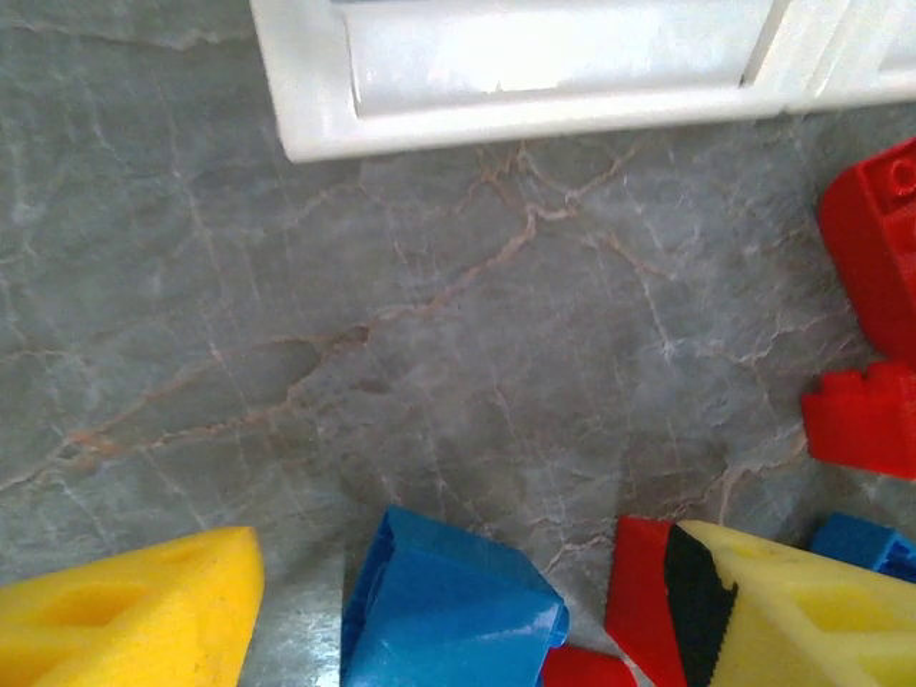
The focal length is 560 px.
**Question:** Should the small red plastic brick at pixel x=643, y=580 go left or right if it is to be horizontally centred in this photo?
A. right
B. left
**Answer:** B

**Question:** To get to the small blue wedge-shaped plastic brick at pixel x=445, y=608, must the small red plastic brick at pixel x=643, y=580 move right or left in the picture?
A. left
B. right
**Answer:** A

